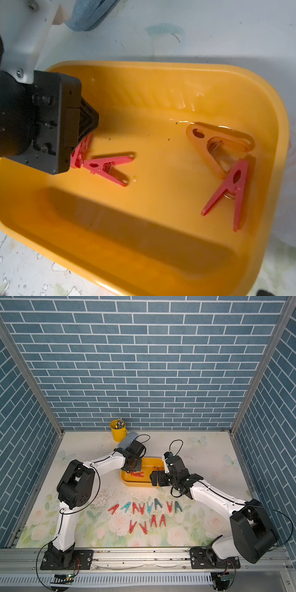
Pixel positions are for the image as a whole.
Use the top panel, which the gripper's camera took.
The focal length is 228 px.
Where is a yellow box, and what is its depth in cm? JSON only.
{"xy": [163, 251], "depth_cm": 21.3}
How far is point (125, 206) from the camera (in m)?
0.24
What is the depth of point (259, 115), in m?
0.17
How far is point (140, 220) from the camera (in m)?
0.23
